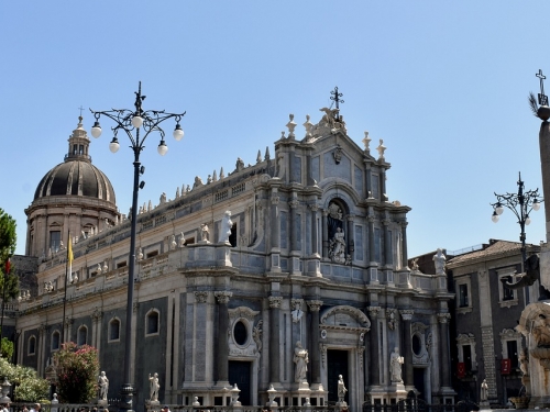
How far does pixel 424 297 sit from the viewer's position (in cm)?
4518

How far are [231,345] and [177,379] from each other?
2977 mm

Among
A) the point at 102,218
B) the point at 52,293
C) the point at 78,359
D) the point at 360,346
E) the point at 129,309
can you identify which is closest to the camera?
the point at 129,309

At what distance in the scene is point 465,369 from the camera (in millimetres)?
45568

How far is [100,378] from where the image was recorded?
3256cm

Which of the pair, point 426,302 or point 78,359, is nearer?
point 78,359

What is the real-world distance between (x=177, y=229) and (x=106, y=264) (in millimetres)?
6780

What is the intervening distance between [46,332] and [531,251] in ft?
99.7

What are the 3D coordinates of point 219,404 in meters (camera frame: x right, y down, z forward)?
(-2.49, 8.94, 35.99)

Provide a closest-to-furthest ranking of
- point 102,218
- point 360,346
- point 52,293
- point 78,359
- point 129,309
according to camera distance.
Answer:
1. point 129,309
2. point 78,359
3. point 360,346
4. point 52,293
5. point 102,218

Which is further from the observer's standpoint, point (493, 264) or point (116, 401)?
point (493, 264)

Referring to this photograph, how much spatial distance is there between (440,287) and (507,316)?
14.2 feet

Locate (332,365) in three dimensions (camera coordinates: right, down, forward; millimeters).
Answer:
(2959, 8172, 41008)

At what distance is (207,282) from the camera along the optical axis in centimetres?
3706

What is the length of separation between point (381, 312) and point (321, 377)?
17.4ft

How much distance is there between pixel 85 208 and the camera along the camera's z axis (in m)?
70.8

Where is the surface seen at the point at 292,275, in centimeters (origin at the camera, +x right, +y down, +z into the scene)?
(84, 341, 3943)

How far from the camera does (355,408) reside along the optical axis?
40.9 meters

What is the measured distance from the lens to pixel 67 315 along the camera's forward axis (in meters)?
48.9

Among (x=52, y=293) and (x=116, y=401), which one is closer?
(x=116, y=401)

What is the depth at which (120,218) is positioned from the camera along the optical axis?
237ft

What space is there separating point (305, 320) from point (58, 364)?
39.3ft

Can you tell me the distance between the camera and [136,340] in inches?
1593
